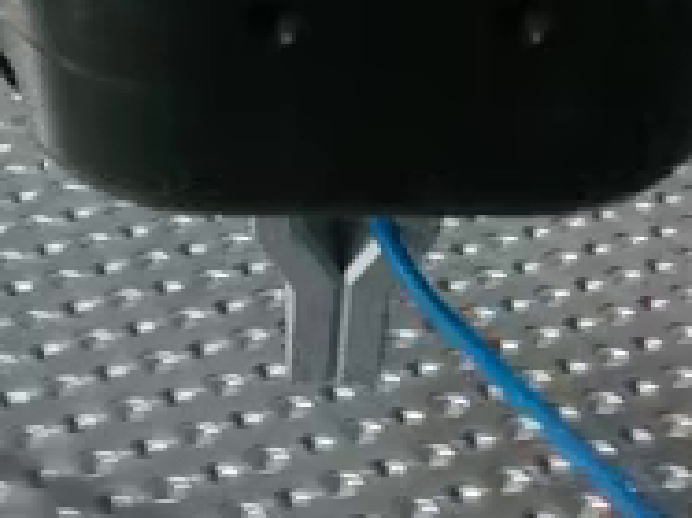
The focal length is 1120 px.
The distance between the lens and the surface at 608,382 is 13.1 inches.
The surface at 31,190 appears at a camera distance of 14.3 inches.
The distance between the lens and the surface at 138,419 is 11.6 inches.
